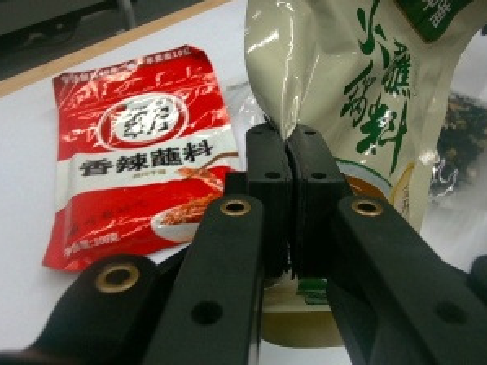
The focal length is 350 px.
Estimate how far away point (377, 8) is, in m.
0.124
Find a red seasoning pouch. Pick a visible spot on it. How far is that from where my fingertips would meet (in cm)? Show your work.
Where the fingertips would meet: at (272, 154), depth ≈ 10.8 cm
Red seasoning pouch: at (149, 157), depth ≈ 30.7 cm
Forward = object depth − fingertip depth = 30.7 − 10.8 = 19.9 cm
Right of the fingertips ≈ -9.9 cm
Down from the fingertips ≈ -0.6 cm
Total distance = √(forward² + right² + down²) = √(19.9² + (-9.9)² + (-0.6)²) = 22.2 cm
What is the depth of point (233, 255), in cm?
6.3
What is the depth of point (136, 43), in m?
0.474
